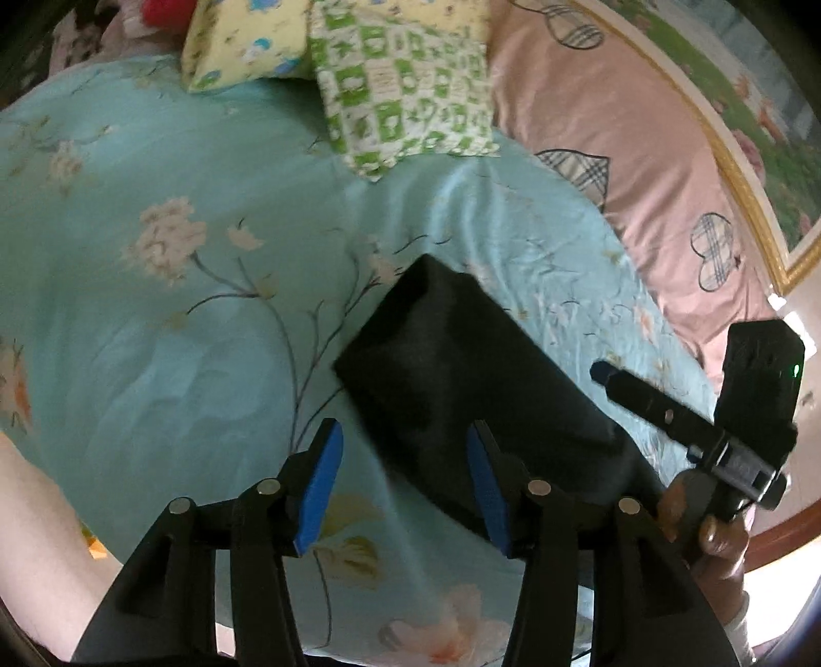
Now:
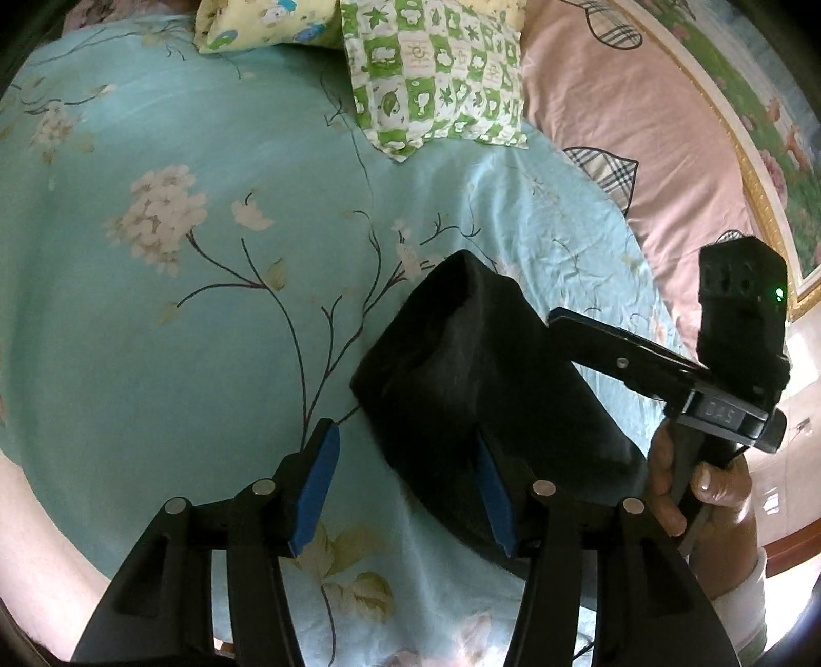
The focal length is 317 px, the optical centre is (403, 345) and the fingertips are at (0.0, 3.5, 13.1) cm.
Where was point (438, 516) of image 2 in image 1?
[417, 484]
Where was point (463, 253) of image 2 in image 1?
[423, 257]
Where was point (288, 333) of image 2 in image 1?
[280, 333]
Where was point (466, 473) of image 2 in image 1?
[435, 439]
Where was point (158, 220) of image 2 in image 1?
[166, 244]
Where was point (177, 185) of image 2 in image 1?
[180, 214]
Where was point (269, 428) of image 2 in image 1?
[264, 416]
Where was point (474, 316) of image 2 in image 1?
[435, 307]
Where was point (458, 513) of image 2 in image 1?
[432, 477]
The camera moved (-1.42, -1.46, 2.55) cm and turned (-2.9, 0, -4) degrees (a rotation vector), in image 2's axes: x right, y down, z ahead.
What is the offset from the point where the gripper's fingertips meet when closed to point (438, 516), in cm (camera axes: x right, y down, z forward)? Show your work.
Same point in image 1: (417, 484)
Lens distortion: too large to triangulate
Depth by eye ≈ 13.6 cm
Right of the camera ≈ 1.7 cm
Down from the camera ≈ 8.3 cm
Offset = (right, down, depth) - fingertips = (1.7, 8.3, 13.6) - (0.0, 3.5, 13.1) = (1.7, 4.8, 0.5) cm
Between the fingers? no
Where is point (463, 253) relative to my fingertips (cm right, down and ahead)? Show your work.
Same point in image 1: (423, 257)
Lens distortion: small
With the camera's turn undone = (423, 257) rotated by (2.9, 0, 4) degrees = (430, 241)
Parallax in x = 430 - 463 = -33 px
Pixels from centre = 430 - 403 = 27 px
Depth = (focal length * move right - pixels from centre * move ahead) / parallax = (317 * (-1.42) - 27 * 2.55) / (-33) = (-450.14 - 68.85) / (-33) = -518.99 / (-33) = 15.7 cm
Right of the camera ≈ 3.1 cm
Down from the camera ≈ -4.7 cm
Offset = (right, down, depth) - fingertips = (3.1, -4.7, 15.7) - (0.0, 3.5, 13.1) = (3.1, -8.2, 2.6) cm
Between the fingers? no
